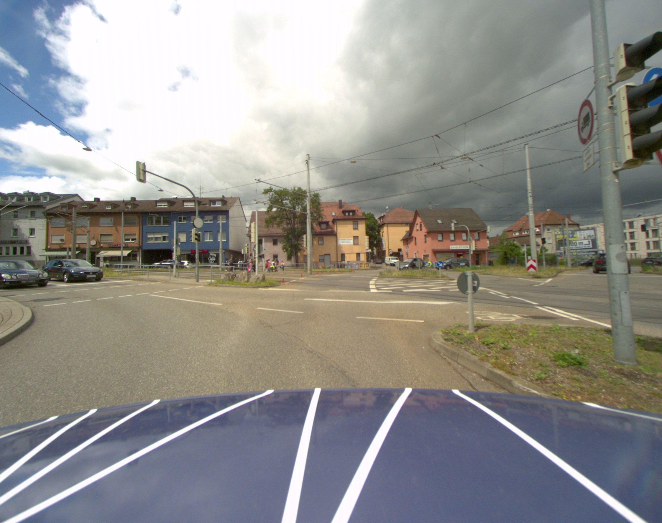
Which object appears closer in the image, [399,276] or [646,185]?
[646,185]

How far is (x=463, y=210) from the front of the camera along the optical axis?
5157cm

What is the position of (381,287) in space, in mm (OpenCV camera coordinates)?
(2649, 1341, 14338)

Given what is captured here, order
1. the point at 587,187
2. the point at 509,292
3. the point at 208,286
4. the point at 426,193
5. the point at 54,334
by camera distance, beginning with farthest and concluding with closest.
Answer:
the point at 426,193 → the point at 208,286 → the point at 509,292 → the point at 54,334 → the point at 587,187

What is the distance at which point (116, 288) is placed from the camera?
1397 centimetres

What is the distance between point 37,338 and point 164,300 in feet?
15.3

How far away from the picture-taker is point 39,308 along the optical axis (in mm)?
8657

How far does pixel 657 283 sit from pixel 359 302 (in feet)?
57.4

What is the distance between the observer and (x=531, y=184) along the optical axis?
22.5m

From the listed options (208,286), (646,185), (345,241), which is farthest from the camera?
(345,241)

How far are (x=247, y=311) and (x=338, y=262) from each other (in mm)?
37383

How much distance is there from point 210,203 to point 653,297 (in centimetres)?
4893

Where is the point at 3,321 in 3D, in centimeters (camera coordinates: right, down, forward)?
(-820, 150, 636)

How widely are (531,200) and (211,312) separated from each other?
2541 centimetres

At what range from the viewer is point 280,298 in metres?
10.2

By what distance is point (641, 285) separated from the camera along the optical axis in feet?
47.9

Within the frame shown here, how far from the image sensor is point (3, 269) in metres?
14.0

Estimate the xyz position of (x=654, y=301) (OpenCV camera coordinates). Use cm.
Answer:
(1091, 134, 966)

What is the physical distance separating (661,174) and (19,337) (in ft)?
35.9

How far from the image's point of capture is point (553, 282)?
52.8 feet

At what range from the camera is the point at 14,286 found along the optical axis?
40.3 feet

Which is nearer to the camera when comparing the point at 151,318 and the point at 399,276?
the point at 151,318

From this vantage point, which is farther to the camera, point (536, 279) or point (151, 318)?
point (536, 279)
